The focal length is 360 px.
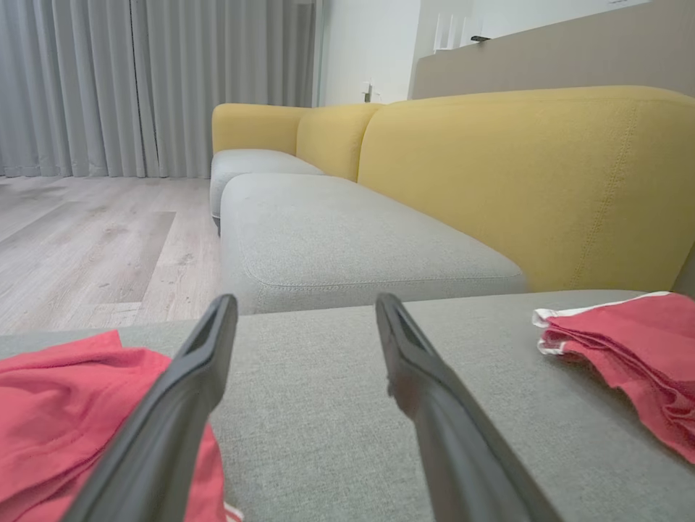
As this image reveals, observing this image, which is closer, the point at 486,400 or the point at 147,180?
the point at 486,400

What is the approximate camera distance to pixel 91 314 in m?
0.959

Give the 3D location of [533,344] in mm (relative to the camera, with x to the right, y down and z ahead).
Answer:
(177, 80, 354)

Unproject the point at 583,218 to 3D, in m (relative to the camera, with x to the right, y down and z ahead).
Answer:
(0.419, -0.075, 0.679)

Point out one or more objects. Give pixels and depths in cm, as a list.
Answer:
- padded yellow backrest (536, 182): 76.3 cm

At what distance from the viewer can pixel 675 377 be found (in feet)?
0.797

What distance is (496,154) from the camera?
865 mm

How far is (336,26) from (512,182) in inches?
101.48

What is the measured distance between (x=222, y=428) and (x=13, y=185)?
3.369 m

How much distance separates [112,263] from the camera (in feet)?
4.269

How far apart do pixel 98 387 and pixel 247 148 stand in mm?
2665

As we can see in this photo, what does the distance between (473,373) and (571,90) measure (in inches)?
28.92

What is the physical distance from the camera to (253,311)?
1.784 feet

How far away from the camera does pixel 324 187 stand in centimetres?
116.6

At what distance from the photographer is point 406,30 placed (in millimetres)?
1808

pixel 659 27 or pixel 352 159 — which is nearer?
pixel 659 27

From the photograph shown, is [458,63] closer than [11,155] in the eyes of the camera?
Yes

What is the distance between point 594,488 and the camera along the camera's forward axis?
0.678 ft
